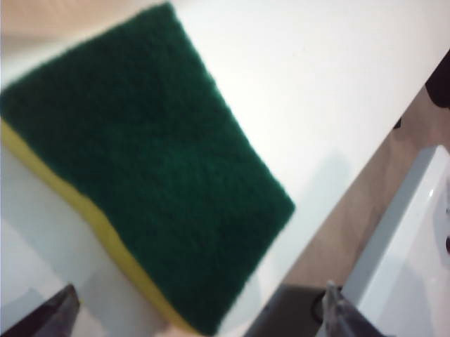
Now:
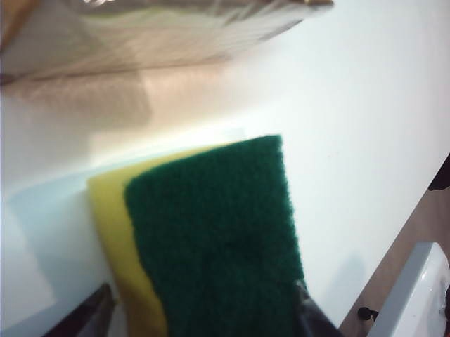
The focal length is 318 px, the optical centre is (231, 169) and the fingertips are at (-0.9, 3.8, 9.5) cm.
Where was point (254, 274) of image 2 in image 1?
[196, 153]
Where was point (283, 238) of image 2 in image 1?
[215, 110]
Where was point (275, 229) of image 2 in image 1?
[202, 105]
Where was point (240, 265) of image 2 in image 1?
[177, 149]
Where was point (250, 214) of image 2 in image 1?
[164, 97]
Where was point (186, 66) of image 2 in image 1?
out of view
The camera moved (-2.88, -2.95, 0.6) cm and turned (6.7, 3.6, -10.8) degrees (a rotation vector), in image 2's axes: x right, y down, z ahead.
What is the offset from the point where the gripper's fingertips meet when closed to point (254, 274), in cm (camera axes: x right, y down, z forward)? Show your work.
Match in image 1: (196, 153)
Lens distortion: small
Without the rotation = (196, 153) rotated by (-6.7, -3.6, 10.8) degrees = (176, 182)
Shift in y = 182 − 274 = -92 px
Pixels from centre = 182 − 169 = 13 px
Depth = (focal length × move down − pixels from centre × move ahead) / shift = (318 × (-2.95) − 13 × 0.6) / (-92) = (-938.1 − 7.8) / (-92) = -945.9 / (-92) = 10.3 cm
Right of the camera = (x − centre x) × depth / focal length = (254 − 231) × 10.3 / 318 = 0.7 cm
Down from the camera = (y − centre y) × depth / focal length = (274 − 169) × 10.3 / 318 = 3.4 cm
From the fingertips = (right, down, depth) − fingertips = (0.7, 3.4, 10.3) − (-0.9, 3.8, 9.5) = (1.6, -0.4, 0.8) cm
Between the fingers? maybe
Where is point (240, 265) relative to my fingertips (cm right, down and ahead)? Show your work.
Match in image 1: (177, 149)
Lens distortion: small
Without the rotation = (177, 149) rotated by (-6.7, -3.6, 10.8) degrees = (158, 174)
Shift in y = 174 − 265 = -91 px
Pixels from centre = 174 − 169 = 5 px
Depth = (focal length × move down − pixels from centre × move ahead) / shift = (318 × (-2.95) − 5 × 0.6) / (-91) = (-938.1 − 3) / (-91) = -941.1 / (-91) = 10.3 cm
Right of the camera = (x − centre x) × depth / focal length = (240 − 231) × 10.3 / 318 = 0.3 cm
Down from the camera = (y − centre y) × depth / focal length = (265 − 169) × 10.3 / 318 = 3.1 cm
From the fingertips = (right, down, depth) − fingertips = (0.3, 3.1, 10.3) − (-0.9, 3.8, 9.5) = (1.2, -0.7, 0.8) cm
Between the fingers? maybe
